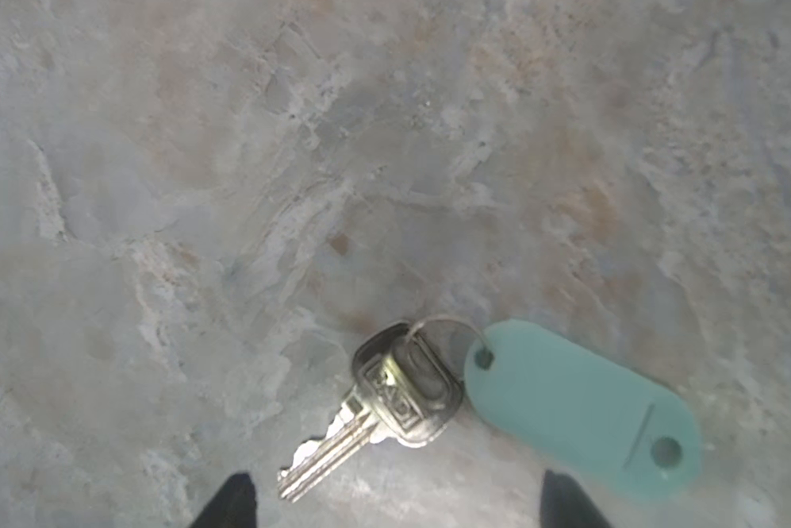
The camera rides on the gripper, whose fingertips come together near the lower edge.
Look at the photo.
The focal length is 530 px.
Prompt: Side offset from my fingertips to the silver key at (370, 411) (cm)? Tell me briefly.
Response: Roughly 1.0cm to the left.

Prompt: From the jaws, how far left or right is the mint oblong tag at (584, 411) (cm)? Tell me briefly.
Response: Estimate: 3.8cm to the right.

